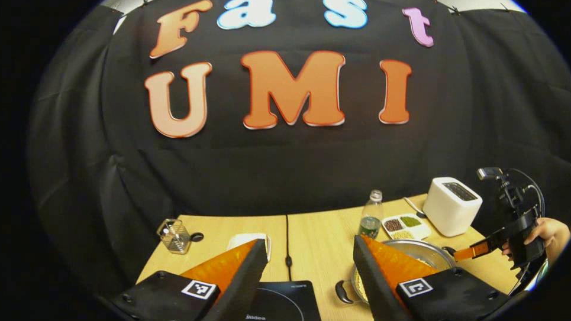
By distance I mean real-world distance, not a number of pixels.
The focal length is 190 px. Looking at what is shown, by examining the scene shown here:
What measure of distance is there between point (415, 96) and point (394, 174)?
13.42 inches

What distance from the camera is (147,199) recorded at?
64.1cm

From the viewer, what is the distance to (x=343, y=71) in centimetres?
48.3

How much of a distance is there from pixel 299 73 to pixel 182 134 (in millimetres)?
426

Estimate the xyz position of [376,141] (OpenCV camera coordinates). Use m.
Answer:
(0.305, -0.071, 0.579)

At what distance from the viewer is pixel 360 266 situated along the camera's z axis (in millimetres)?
110

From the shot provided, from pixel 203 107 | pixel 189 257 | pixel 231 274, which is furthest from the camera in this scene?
pixel 203 107

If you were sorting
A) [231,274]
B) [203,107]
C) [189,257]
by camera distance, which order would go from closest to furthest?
[231,274], [189,257], [203,107]

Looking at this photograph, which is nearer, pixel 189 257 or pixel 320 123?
pixel 189 257

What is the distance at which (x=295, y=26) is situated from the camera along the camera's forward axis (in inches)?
16.80

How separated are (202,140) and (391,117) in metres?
0.63

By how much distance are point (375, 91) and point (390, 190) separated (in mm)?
441

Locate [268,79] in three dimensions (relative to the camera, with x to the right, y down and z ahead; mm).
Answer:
(-54, -262, 495)

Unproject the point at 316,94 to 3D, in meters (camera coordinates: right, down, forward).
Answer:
(0.089, -0.220, 0.516)

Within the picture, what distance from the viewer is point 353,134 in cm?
57.8

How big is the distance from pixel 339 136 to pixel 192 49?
0.58 meters

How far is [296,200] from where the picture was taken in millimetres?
672

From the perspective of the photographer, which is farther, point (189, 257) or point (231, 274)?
point (189, 257)

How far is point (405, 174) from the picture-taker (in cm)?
63.6

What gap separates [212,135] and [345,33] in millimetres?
552

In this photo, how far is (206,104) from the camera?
1.707 ft

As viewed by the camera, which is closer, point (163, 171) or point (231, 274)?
point (231, 274)

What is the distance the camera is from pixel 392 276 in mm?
75
